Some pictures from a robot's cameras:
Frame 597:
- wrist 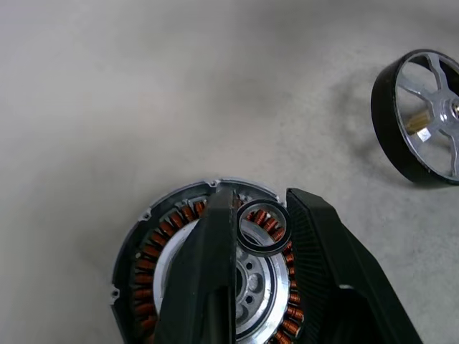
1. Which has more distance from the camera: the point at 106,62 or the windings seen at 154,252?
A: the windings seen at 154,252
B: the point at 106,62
B: the point at 106,62
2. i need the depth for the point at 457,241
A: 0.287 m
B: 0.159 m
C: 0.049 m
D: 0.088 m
B: 0.159 m
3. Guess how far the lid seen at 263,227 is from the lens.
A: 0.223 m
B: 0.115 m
B: 0.115 m
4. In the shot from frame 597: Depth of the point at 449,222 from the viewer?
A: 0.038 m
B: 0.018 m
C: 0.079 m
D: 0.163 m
D: 0.163 m
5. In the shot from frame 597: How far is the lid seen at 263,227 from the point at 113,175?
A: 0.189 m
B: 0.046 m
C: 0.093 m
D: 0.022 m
C: 0.093 m
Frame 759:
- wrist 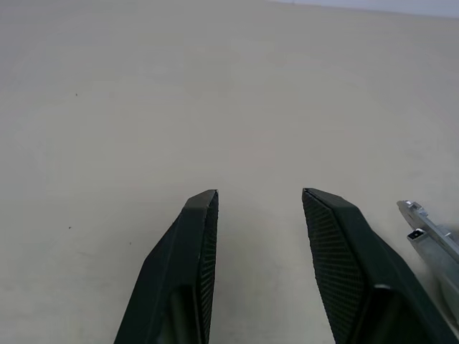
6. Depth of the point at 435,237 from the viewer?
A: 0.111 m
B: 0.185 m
A: 0.111 m
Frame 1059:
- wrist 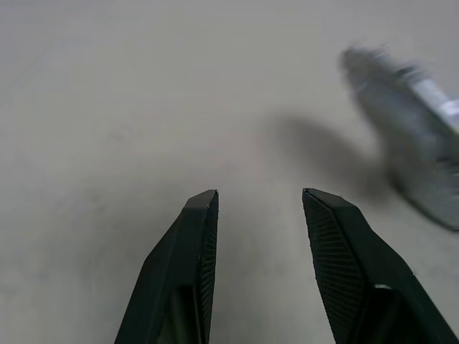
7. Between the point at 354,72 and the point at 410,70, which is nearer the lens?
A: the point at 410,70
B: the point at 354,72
A: the point at 410,70
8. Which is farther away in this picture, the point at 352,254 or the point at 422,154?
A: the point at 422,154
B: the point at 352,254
A: the point at 422,154
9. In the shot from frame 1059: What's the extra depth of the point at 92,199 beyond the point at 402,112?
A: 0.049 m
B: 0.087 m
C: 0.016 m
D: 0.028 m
D: 0.028 m
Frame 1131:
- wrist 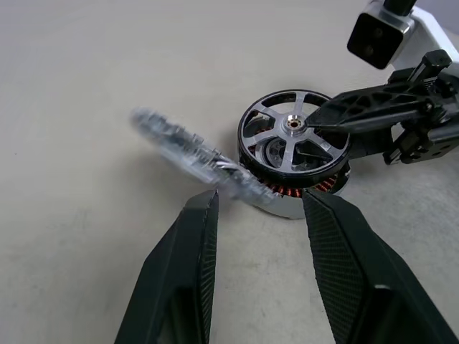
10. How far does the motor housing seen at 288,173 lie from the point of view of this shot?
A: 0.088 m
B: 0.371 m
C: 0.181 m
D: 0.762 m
C: 0.181 m
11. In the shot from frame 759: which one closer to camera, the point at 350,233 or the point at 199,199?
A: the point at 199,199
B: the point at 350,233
B: the point at 350,233
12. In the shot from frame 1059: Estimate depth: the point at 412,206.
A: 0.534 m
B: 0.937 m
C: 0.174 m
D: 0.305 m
C: 0.174 m
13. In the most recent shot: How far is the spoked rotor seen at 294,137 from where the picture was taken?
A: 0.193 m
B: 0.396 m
A: 0.193 m
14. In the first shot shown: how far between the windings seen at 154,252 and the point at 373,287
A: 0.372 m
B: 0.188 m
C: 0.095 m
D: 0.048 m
C: 0.095 m
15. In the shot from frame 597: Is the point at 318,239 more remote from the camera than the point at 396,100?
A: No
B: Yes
A: No
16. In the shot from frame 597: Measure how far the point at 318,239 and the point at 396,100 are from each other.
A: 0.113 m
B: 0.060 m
A: 0.113 m
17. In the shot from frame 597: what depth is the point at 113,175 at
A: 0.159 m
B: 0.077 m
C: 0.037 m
A: 0.159 m
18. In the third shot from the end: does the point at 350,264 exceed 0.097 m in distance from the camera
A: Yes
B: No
B: No
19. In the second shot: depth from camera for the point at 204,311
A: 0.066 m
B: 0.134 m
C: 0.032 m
A: 0.066 m
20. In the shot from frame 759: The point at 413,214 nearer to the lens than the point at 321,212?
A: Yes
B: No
B: No
